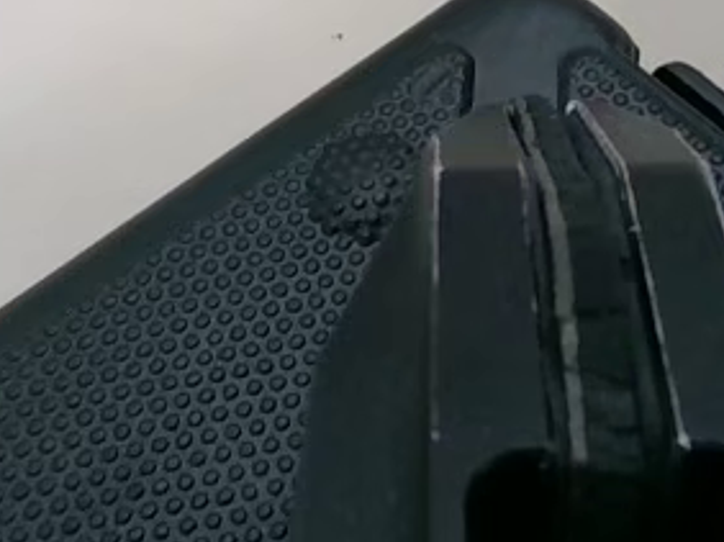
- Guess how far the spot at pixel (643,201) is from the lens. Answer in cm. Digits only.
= 6.9
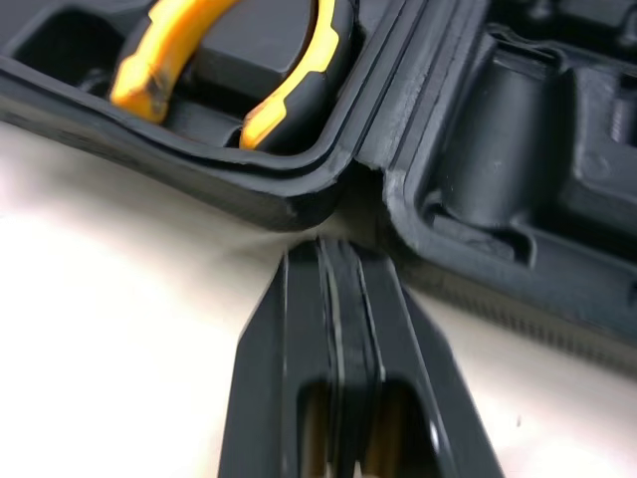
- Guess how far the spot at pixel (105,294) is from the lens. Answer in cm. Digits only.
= 10.3
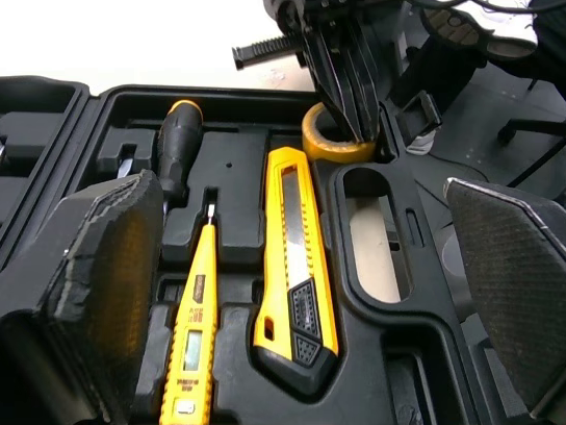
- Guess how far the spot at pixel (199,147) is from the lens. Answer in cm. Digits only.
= 25.4
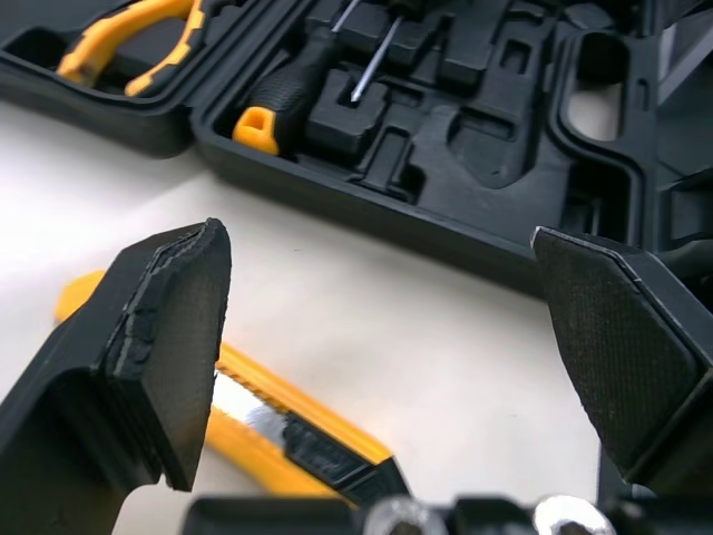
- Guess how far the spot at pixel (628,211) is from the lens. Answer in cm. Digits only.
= 17.8
